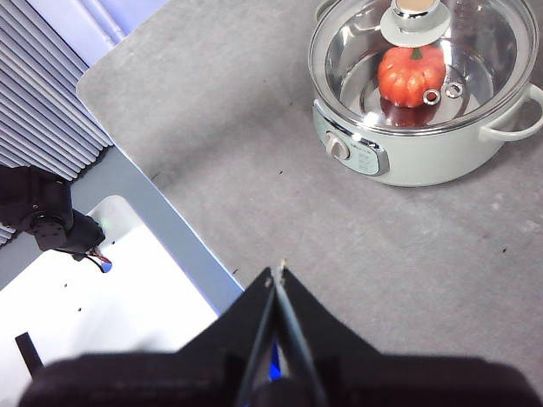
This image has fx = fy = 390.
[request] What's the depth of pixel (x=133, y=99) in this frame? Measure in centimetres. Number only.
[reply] 71.5
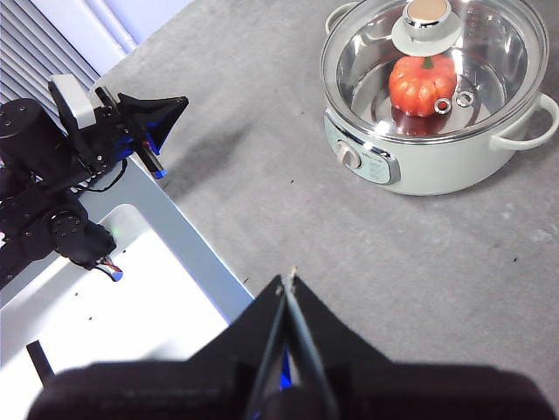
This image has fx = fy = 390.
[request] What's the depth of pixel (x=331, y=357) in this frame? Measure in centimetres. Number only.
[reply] 8.0
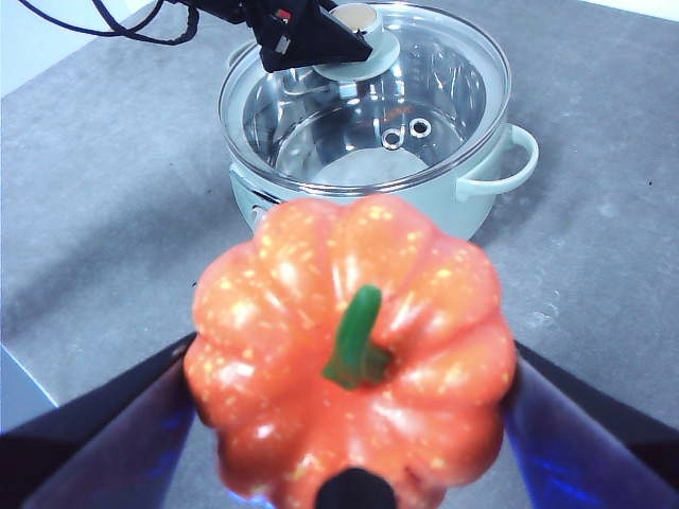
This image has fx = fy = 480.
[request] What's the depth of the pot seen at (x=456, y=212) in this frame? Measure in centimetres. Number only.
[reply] 38.0
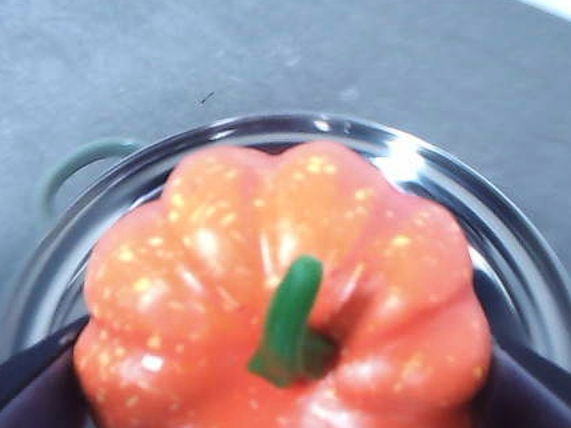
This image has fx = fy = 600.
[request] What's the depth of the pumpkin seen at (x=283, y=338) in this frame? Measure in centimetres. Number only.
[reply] 9.0
